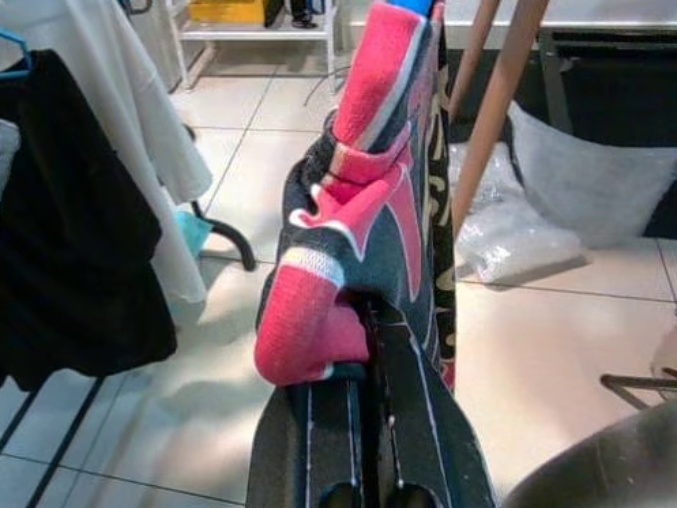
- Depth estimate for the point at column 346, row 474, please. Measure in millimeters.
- About 66mm
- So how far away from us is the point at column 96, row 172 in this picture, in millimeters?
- About 675mm
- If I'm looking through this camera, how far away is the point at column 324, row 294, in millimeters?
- About 72mm
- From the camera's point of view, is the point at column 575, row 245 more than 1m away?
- Yep
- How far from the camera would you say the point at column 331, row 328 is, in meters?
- About 0.074m
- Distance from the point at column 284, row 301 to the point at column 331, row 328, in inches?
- About 0.3in
